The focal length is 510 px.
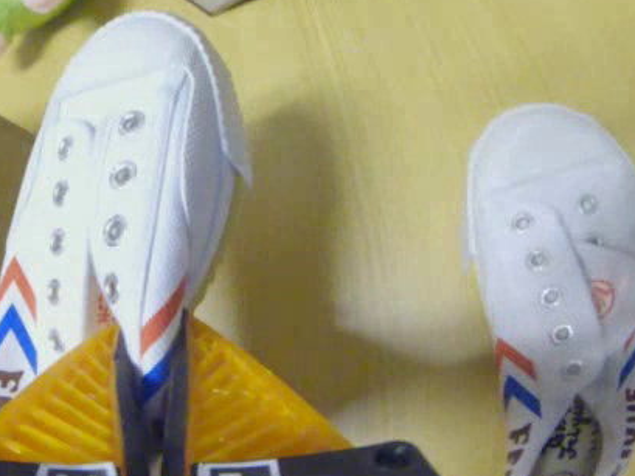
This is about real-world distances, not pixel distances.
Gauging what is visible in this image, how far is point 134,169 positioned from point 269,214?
16.2 cm

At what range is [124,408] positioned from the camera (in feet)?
0.337

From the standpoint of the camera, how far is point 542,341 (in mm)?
193

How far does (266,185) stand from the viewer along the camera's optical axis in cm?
30.0

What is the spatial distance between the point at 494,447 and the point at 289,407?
18.5cm

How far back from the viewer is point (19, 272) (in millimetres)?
147

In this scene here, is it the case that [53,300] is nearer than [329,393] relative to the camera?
Yes

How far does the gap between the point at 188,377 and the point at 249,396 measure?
1.6 centimetres

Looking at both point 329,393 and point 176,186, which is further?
point 329,393

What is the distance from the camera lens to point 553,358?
18.9cm

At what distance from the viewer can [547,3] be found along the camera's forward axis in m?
0.268

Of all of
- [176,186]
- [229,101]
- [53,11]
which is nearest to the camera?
[176,186]

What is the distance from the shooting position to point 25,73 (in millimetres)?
379

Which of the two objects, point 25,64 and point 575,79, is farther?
point 25,64

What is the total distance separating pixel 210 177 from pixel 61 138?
5.8 centimetres

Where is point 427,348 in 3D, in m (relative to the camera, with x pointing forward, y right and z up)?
(0.258, 0.060, -0.066)

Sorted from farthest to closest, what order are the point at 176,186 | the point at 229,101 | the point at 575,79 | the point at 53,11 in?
the point at 53,11
the point at 575,79
the point at 229,101
the point at 176,186

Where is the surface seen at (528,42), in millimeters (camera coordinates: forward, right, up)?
(269, 136, 121)

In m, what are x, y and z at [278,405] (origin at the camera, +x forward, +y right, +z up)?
(0.112, -0.006, -0.044)

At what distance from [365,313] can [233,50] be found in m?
0.216

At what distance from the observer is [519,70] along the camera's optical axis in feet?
0.884

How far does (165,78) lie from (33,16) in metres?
0.308

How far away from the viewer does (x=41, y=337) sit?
0.137m
